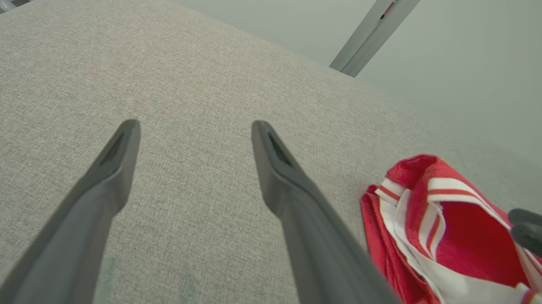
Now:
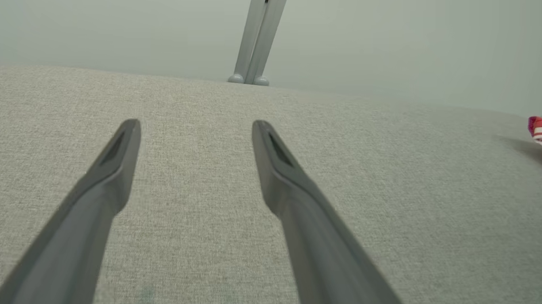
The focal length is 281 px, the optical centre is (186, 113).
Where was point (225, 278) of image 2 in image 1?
[334, 194]
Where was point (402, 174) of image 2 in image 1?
[482, 190]
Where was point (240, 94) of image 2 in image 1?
[352, 82]
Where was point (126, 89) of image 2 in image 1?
[260, 46]
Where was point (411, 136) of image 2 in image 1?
[498, 168]
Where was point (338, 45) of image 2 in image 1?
[445, 73]
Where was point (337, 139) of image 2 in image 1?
[432, 145]
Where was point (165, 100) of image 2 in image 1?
[291, 65]
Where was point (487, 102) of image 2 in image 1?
out of view
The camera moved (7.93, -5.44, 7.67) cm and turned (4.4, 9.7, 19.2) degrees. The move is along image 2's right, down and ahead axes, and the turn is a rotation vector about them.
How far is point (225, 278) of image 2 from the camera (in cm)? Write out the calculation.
Same point in image 1: (334, 194)
Lens distortion: small
Without the rotation = (334, 194) rotated by (-4.4, -9.7, -19.2) degrees = (301, 167)
Disparity in y = 167 − 278 = -111 px
Pixels from centre = 167 − 113 = 54 px
Depth = (focal length × move down − pixels from centre × move ahead) ÷ disparity = (281 × (-5.44) − 54 × 7.67) ÷ (-111) = (-1528.64 − 414.18) ÷ (-111) = -1942.82 ÷ (-111) = 17.5 cm
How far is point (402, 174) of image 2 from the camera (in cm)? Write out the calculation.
Same point in image 1: (482, 190)
Lens distortion: too large to triangulate
Estimated depth ≈ 27.2 cm
